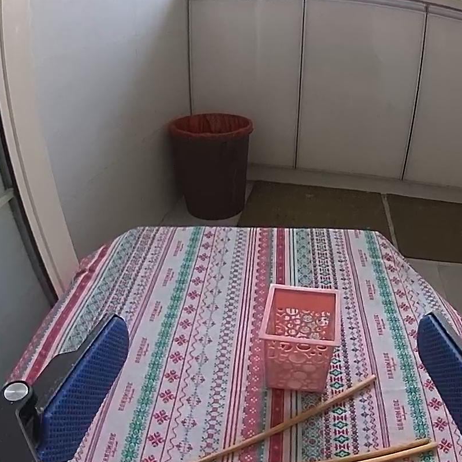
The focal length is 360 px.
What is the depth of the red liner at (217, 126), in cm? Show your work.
True size ≈ 26.4 cm
Endpoints: (169, 126), (252, 126)
Size in the image = 252 - 169 = 83 px
Depth = focal length · true size / size in the image = 360 · 26.4 / 83 = 114.5 cm
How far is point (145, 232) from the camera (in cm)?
61.6
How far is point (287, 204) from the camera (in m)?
1.220
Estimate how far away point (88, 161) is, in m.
0.686
